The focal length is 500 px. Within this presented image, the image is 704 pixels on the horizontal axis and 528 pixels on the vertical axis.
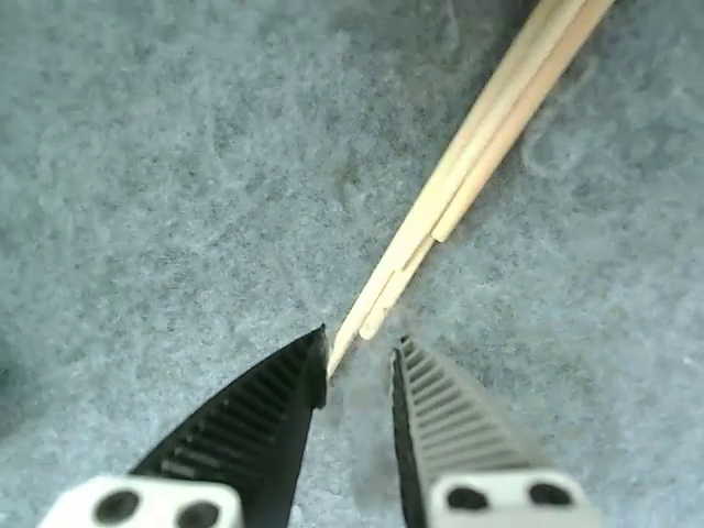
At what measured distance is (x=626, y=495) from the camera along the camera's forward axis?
0.650 ft

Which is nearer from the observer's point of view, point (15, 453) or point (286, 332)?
point (286, 332)

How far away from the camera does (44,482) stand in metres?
0.211

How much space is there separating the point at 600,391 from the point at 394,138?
11.7 cm

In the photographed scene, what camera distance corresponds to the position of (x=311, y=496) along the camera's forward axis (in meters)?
0.206

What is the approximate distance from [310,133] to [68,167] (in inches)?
2.99

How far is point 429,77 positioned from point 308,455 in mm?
146

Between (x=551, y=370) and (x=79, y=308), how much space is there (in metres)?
0.166

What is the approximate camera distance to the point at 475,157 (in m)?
0.140

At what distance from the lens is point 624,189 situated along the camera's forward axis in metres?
0.147

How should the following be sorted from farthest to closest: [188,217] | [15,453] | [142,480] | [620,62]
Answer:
[15,453] → [188,217] → [620,62] → [142,480]

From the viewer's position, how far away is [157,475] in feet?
0.263

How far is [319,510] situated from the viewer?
0.209 metres

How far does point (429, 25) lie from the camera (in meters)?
0.132

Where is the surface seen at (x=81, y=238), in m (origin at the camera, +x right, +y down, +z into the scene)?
(-0.088, -0.008, 0.163)

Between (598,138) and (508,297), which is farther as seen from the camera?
(508,297)

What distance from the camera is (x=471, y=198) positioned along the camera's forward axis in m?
0.147

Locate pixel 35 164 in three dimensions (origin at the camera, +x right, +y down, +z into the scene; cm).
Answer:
(-9.7, -3.1, 15.4)

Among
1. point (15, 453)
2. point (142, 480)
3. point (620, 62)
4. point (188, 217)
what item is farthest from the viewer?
point (15, 453)

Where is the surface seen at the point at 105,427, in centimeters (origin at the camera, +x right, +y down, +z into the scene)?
(-9.7, 6.4, 19.6)

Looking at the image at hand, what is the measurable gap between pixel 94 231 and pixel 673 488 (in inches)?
9.28

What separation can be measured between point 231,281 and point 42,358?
8.1 centimetres
